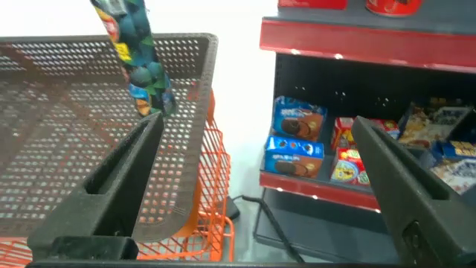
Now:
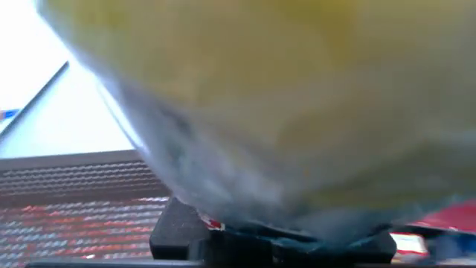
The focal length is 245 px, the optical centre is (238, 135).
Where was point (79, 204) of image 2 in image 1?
[106, 84]
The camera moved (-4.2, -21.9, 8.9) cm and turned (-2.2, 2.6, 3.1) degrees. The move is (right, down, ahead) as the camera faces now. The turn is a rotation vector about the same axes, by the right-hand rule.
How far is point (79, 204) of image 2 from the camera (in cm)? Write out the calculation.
Match in image 1: (106, 84)
Lens distortion: small
Corrected for the turn = (106, 84) rotated by (2.2, -2.6, -3.1) degrees = (87, 80)
Disparity in y = 80 - 204 = -124 px
Pixels from centre = 80 - 135 = -55 px
Depth = (focal length * move down - pixels from centre * move ahead) / disparity = (245 * (-21.9) - (-55) * 8.9) / (-124) = (-5365.5 - (-489.5)) / (-124) = -4876 / (-124) = 39.3 cm
